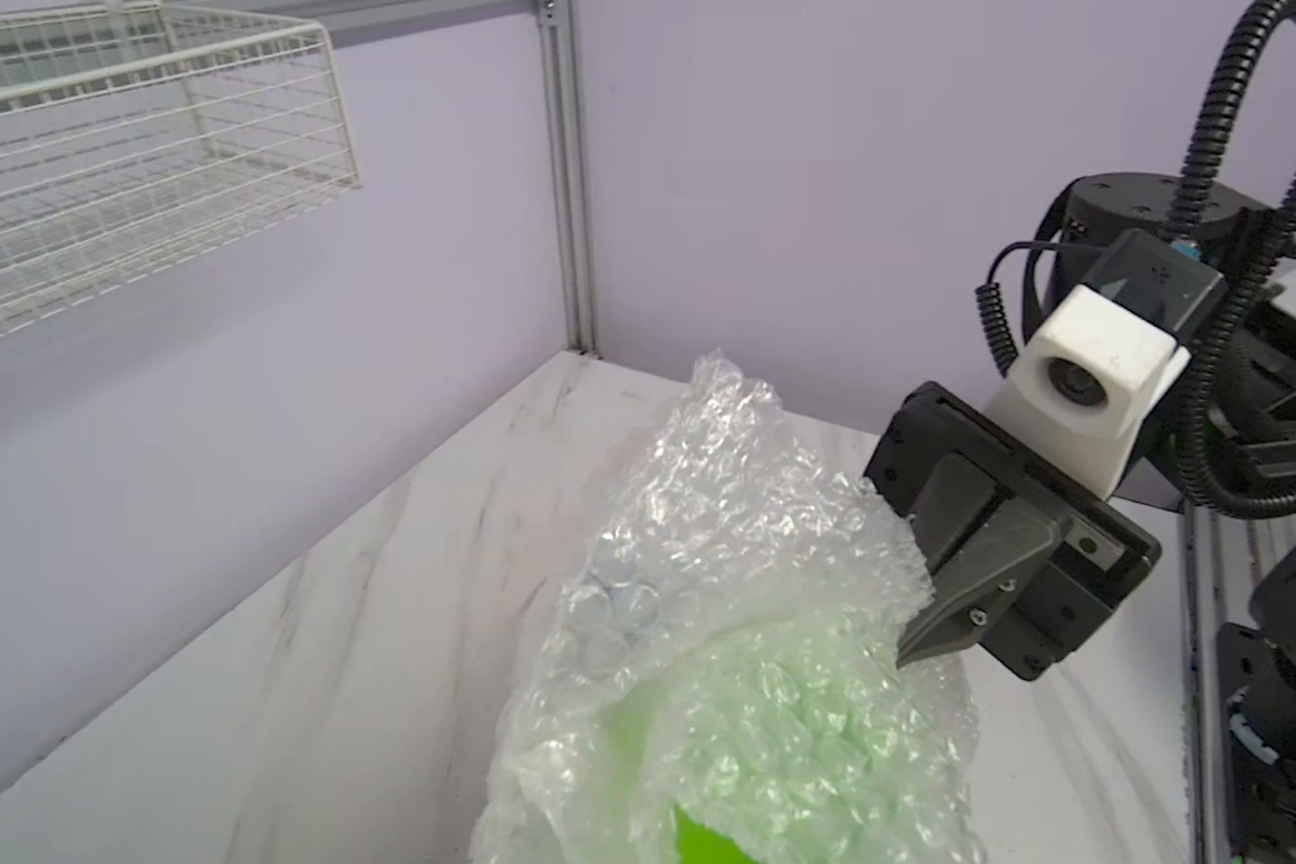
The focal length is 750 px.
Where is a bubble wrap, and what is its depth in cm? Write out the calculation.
Pixel: (727, 559)
Edges: (492, 766), (964, 766)
Size in the image = 964 − 492 = 472 px
Real size ≈ 8.7 cm
Distance from the camera = focal length × real size ÷ size in the image = 750 × 8.7 ÷ 472 = 13.8 cm
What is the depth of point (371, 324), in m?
0.692
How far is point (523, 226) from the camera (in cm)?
83.8
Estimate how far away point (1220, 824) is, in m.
0.495
